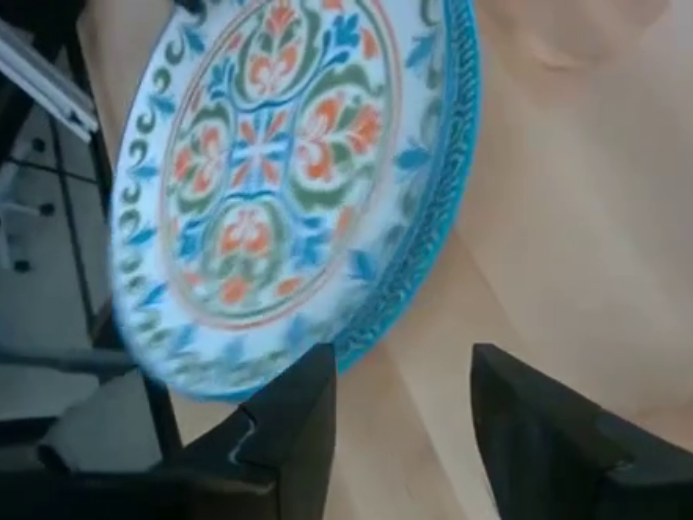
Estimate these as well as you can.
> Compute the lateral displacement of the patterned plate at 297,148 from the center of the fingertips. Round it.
4cm left.
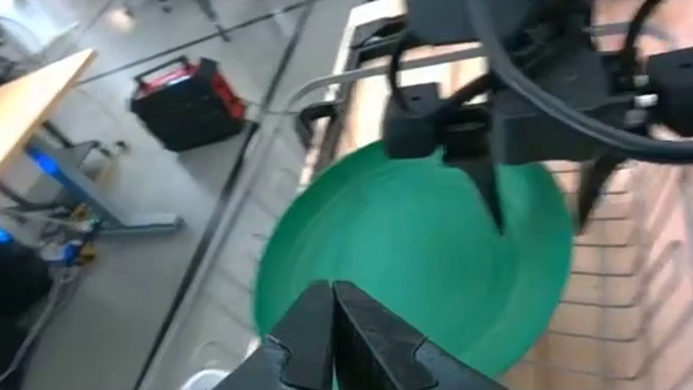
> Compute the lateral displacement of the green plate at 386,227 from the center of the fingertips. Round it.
7cm right.
